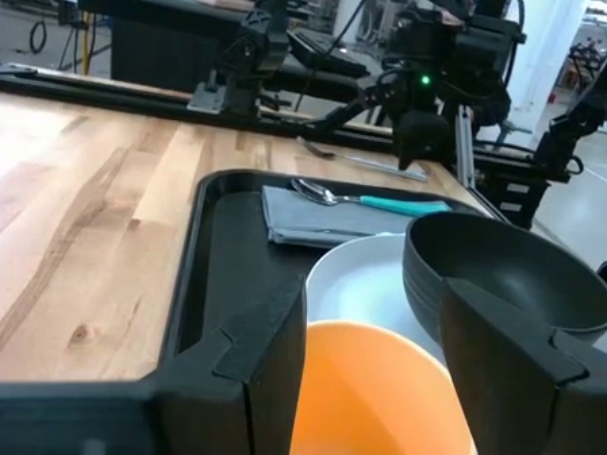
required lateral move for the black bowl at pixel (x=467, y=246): right
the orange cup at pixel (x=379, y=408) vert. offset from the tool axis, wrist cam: down: 11 cm
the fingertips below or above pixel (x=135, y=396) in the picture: above
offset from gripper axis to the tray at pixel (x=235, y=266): left: 10 cm, then down: 12 cm
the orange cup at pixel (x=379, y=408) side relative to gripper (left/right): right
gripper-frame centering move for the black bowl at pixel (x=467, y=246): right: 11 cm, then down: 10 cm
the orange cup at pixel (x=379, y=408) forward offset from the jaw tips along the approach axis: 8 cm
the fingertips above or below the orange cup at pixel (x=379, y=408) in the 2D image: above
